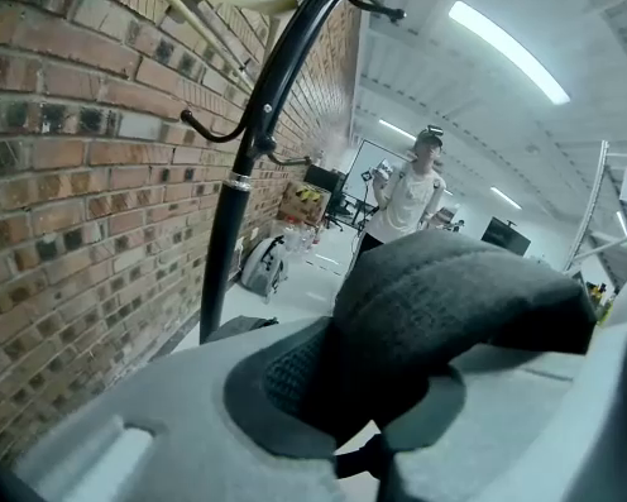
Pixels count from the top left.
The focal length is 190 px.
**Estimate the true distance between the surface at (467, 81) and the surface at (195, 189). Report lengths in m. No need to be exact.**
approximately 3.0 metres

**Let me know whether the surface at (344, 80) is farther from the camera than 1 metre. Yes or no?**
yes

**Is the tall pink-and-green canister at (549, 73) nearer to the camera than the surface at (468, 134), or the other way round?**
I can't tell, because I don't see any tall pink-and-green canister.

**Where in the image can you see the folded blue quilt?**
I can't tell, because I don't see any folded blue quilt.

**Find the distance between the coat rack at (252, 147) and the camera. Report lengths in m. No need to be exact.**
approximately 0.3 metres

